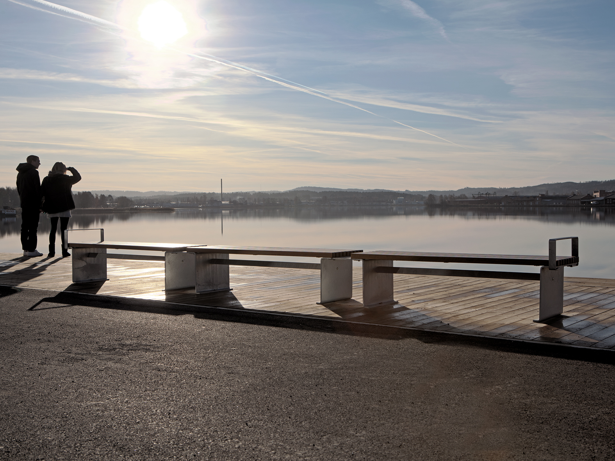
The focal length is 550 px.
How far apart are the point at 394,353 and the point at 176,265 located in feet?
12.7

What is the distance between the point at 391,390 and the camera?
318cm

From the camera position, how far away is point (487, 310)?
5607 millimetres

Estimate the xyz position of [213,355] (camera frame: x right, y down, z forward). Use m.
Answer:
(-0.67, 0.90, 3.96)

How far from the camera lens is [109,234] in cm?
3200

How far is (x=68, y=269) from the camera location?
950 cm

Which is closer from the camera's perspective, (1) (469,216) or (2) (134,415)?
(2) (134,415)

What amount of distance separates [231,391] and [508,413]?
1505 mm

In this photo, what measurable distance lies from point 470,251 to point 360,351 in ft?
71.0

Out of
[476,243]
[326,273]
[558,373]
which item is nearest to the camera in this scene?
[558,373]

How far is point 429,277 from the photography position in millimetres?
8232

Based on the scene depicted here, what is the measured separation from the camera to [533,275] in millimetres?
5048

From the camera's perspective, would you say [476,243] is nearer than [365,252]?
No

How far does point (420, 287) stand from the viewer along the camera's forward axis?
7186 mm

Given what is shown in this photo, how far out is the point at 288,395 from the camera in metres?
3.09

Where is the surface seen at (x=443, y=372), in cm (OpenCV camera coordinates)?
(87, 90, 351)

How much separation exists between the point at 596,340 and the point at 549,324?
597 millimetres

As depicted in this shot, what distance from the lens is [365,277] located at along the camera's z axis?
5792 millimetres

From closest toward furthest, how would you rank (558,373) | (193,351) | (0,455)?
(0,455) < (558,373) < (193,351)

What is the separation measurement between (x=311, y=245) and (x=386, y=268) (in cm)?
1919

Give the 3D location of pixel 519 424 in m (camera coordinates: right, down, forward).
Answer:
(1.03, 0.94, 2.68)

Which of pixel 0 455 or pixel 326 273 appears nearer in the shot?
pixel 0 455

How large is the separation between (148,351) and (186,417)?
1.40 m
